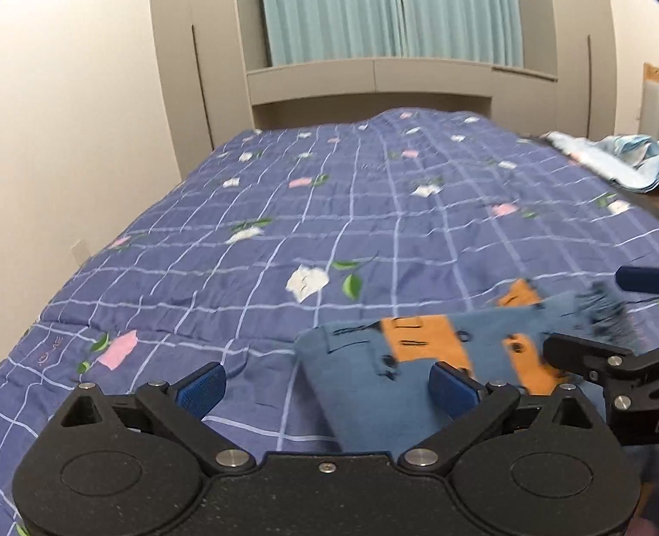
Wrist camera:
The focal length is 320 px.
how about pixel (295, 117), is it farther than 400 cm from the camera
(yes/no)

No

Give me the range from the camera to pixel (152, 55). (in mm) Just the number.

1386

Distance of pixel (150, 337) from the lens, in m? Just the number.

0.258

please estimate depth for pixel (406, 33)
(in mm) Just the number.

1662

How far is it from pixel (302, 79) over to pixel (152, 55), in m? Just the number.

0.942

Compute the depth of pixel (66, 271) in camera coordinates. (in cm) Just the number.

97.5

